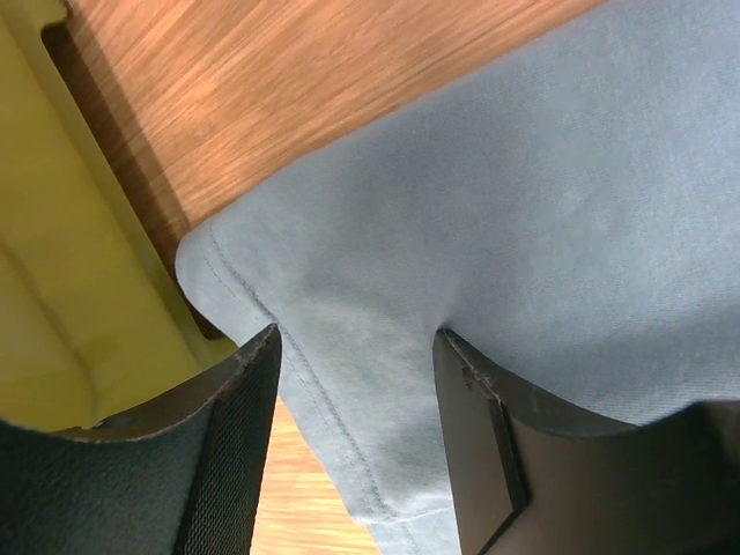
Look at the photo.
Q: lateral offset of the cloth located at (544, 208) from the end effector's fingertips.
A: right by 49 mm
Q: How far away along the pointing direction is the cloth from the gripper fingertips?
A: 8 mm
